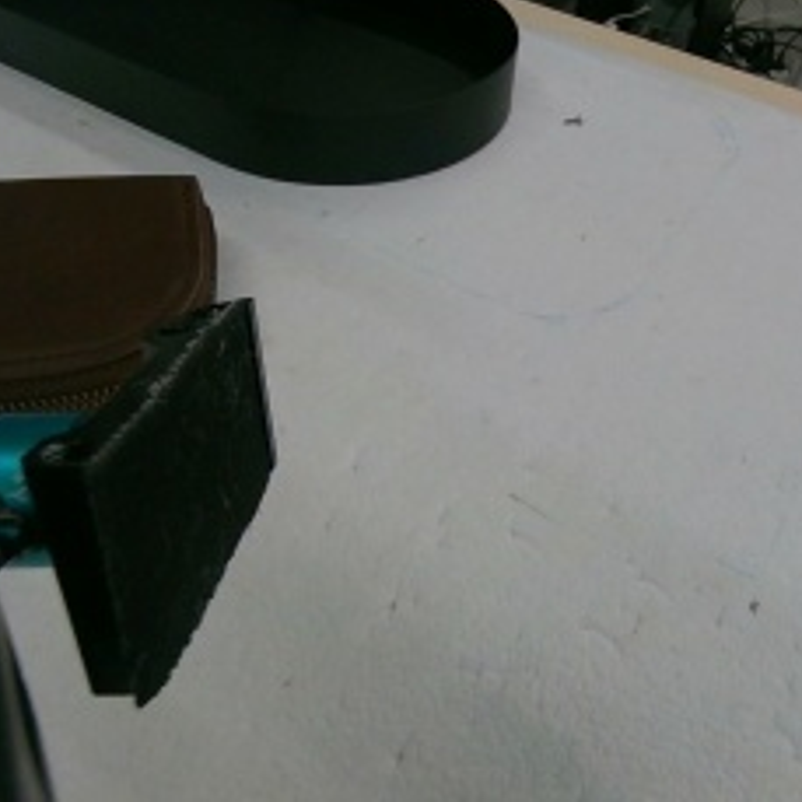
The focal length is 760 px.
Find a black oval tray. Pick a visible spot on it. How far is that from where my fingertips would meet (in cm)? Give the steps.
Where the fingertips would meet: at (563, 425), depth: about 11.2 cm
Black oval tray: at (320, 71), depth: about 35.1 cm
Forward = object depth - fingertip depth = 35.1 - 11.2 = 23.9 cm
Right of the fingertips: about -9.3 cm
Down from the fingertips: about -15.0 cm
Distance = sqrt(forward^2 + right^2 + down^2) = sqrt(23.9^2 + (-9.3)^2 + (-15.0)^2) = 29.7 cm
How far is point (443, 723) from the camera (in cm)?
15.8
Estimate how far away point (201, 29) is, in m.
0.37
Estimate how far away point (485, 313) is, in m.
0.25
